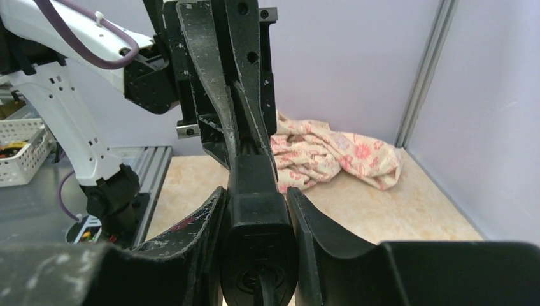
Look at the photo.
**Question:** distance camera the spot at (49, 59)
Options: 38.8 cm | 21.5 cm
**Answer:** 38.8 cm

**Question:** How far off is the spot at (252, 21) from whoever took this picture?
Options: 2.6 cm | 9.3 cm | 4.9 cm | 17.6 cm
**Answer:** 17.6 cm

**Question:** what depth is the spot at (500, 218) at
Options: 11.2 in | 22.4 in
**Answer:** 22.4 in

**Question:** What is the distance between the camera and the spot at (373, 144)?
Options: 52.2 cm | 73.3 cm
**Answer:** 73.3 cm

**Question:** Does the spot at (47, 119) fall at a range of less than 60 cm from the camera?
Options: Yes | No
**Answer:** Yes

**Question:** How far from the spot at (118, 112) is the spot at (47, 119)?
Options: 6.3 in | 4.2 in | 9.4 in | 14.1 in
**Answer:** 14.1 in

